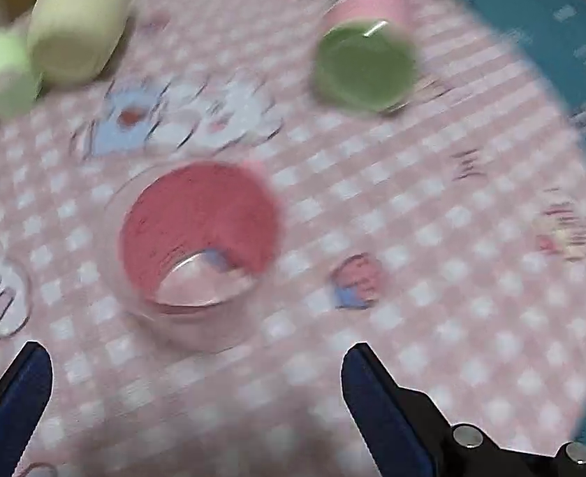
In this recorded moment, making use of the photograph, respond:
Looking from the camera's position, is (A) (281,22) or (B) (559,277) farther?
(A) (281,22)

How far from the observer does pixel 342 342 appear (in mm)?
203

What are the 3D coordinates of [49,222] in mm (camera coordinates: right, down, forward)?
(-144, -10, 229)

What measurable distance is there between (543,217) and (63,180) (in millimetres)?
307

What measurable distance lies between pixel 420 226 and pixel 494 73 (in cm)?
17.8

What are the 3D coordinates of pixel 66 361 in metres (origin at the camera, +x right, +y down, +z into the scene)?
(-0.110, 0.063, 0.188)

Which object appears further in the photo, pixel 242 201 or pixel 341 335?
pixel 341 335

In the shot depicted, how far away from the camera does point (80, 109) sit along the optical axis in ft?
0.91

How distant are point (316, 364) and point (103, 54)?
0.25m

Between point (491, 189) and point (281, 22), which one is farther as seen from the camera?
point (281, 22)

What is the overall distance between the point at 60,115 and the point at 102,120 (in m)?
0.04

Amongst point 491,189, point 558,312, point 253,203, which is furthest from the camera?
point 491,189

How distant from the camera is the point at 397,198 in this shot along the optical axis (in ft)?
0.81

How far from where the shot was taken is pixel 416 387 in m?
0.19

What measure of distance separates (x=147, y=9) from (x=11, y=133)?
0.579 feet

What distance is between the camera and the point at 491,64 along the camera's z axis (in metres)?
0.32

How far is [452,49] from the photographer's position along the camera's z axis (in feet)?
1.06

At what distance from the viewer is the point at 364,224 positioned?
0.24 metres

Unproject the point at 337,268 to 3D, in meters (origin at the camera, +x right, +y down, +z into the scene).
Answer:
(0.023, 0.015, 0.222)

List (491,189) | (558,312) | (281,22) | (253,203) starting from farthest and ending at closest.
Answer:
(281,22), (491,189), (558,312), (253,203)

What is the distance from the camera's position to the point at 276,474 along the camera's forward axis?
6.73 inches

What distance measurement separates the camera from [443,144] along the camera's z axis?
0.27 m

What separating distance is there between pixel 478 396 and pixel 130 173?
0.762 ft
